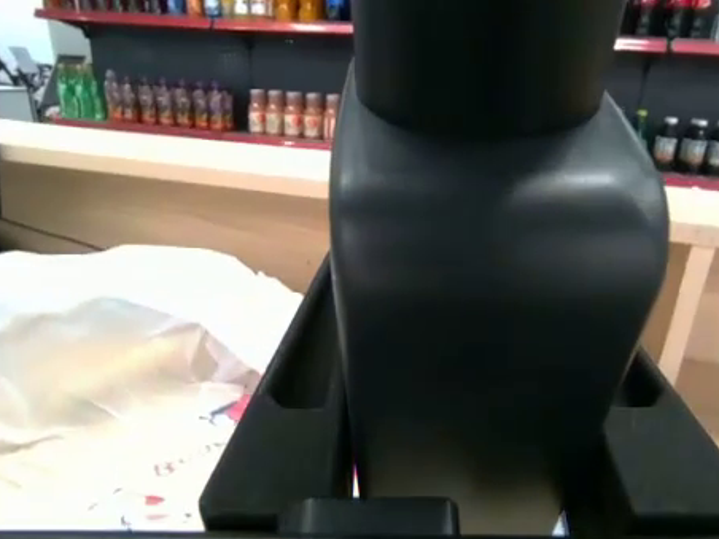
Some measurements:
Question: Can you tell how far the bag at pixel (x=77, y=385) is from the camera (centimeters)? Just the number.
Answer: 45.7

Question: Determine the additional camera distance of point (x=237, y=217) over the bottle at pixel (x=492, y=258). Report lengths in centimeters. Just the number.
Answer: 59.5

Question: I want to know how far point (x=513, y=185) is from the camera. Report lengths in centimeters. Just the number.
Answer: 5.9

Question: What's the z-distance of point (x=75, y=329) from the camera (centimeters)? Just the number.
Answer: 44.9

